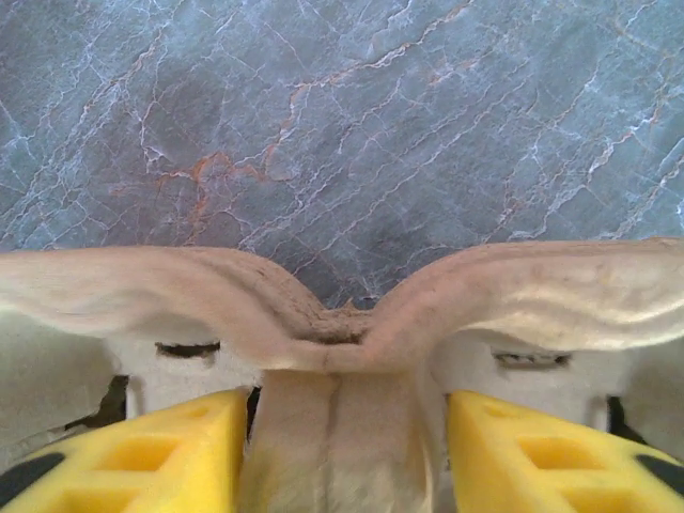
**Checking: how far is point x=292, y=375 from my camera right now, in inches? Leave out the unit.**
3.1

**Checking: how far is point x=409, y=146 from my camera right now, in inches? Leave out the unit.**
6.1

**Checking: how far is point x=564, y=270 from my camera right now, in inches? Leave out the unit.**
3.1

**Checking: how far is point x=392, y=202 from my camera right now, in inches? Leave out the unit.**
6.2

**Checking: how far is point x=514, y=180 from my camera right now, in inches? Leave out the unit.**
6.0

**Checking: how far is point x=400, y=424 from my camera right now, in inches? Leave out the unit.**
3.0

